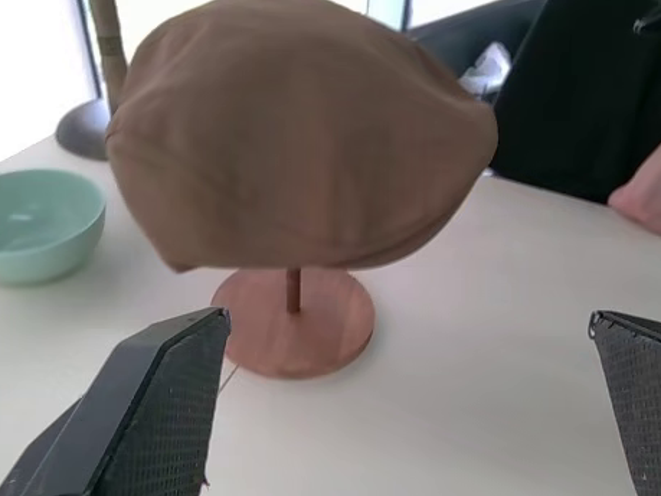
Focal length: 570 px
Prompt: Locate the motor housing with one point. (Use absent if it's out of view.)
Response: absent

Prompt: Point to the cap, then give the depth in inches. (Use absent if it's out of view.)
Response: (x=295, y=139), 11.7 inches

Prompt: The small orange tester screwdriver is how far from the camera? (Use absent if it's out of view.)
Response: absent

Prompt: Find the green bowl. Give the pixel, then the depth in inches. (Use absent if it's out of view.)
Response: (x=22, y=224), 21.1 inches

